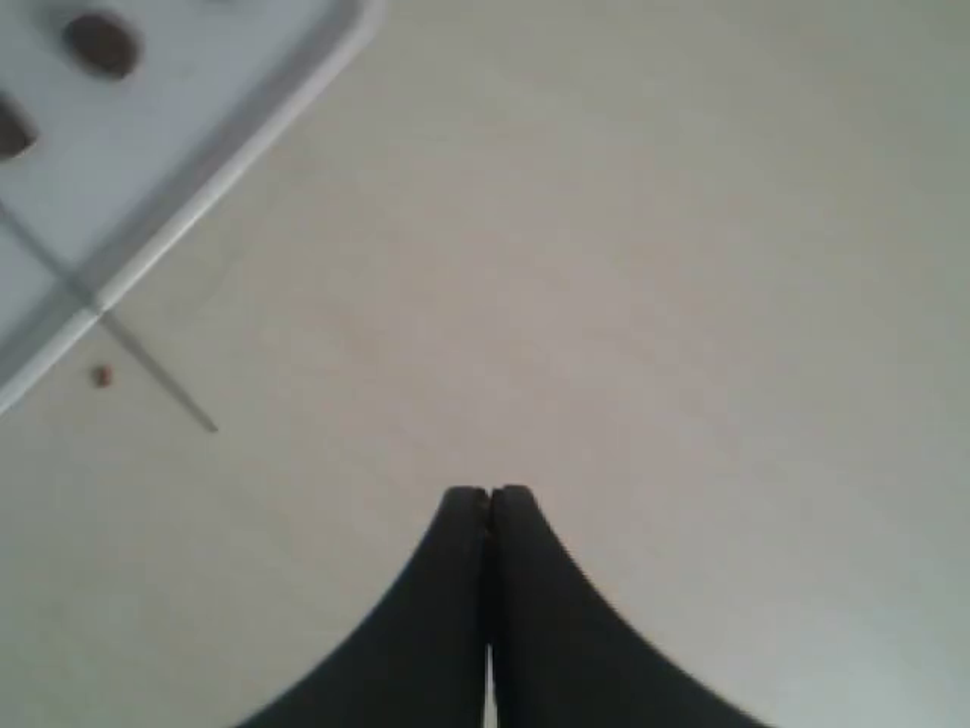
Centering the claw on the thin metal skewer means moving it 6.4 in to the left and 0.4 in up.
Ignoring sideways offset, the thin metal skewer is ahead of the fingertips along the gripper's pointing direction by 6.6 in.
